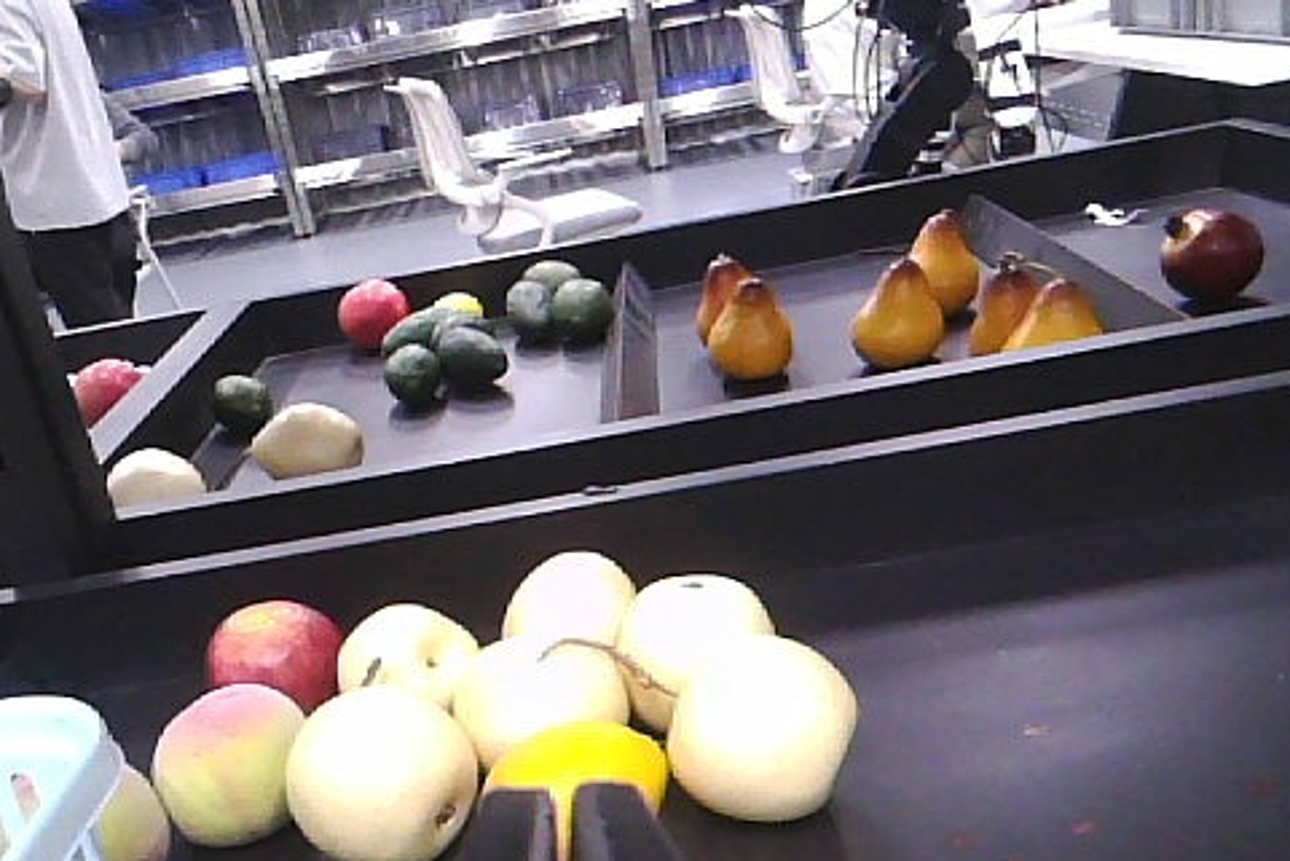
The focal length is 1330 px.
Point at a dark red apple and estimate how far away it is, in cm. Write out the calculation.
Location: (376, 304)
Endpoints: (345, 335), (395, 285)
Apparent span = √((395 − 345)² + (335 − 285)²) = 71 px
Physical span ≈ 8.0 cm
Distance from the camera = focal length × physical span ÷ apparent span = 1330 × 8.0 ÷ 71 = 149.9 cm
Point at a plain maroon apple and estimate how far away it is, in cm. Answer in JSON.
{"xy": [1210, 250], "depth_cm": 109.3}
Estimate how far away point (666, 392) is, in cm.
120.5
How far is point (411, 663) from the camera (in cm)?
67.0
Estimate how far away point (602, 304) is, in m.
1.39
